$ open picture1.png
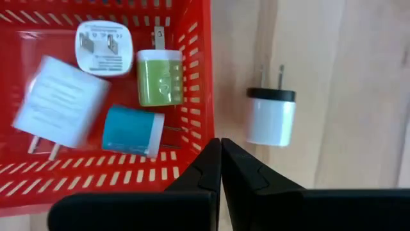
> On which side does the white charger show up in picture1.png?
Left
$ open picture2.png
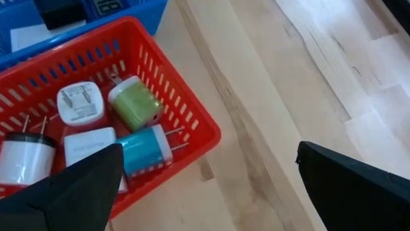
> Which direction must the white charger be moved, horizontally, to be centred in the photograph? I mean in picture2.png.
Right
